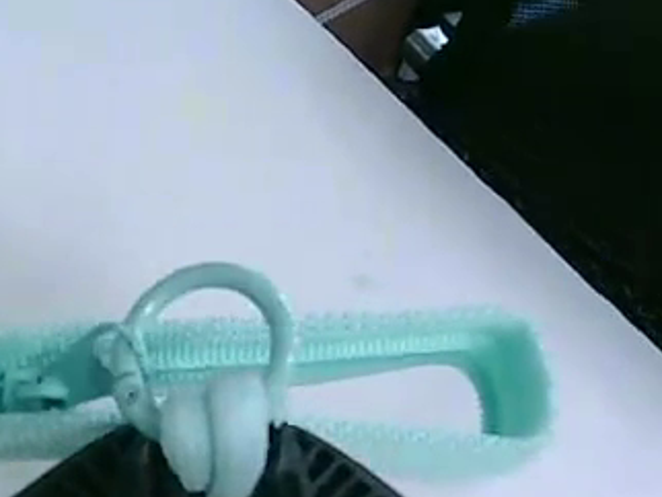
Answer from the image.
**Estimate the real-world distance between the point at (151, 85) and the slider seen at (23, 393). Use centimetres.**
Best guess: 35.3 cm.

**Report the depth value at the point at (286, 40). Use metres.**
0.530 m, roughly.

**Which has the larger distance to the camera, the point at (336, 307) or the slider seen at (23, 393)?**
The point at (336, 307) is further away.

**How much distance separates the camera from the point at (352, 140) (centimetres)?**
The camera is 50.2 cm from the point at (352, 140).

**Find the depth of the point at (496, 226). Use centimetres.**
The depth is 50.8 cm.

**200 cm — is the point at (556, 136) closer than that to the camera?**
yep

